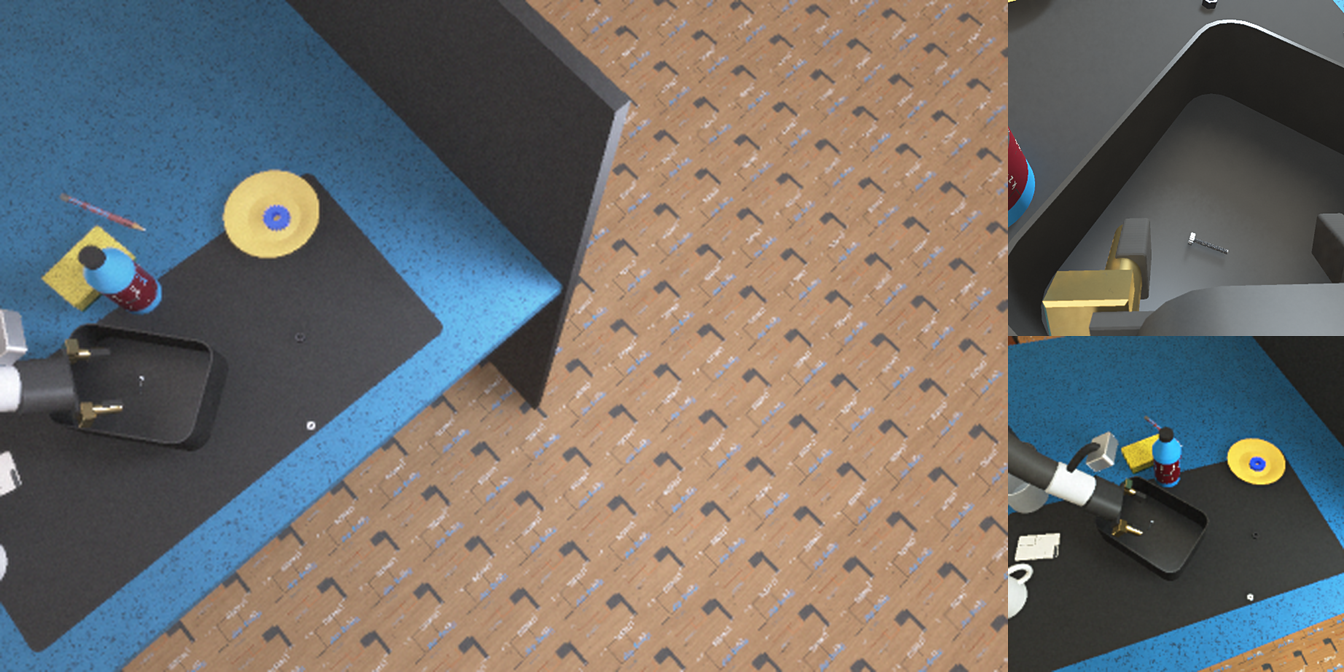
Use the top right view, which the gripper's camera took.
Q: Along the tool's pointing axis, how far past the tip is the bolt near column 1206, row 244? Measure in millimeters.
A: 43 mm
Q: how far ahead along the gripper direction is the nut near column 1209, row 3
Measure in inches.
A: 8.6 in
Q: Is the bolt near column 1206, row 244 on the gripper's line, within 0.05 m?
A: Yes
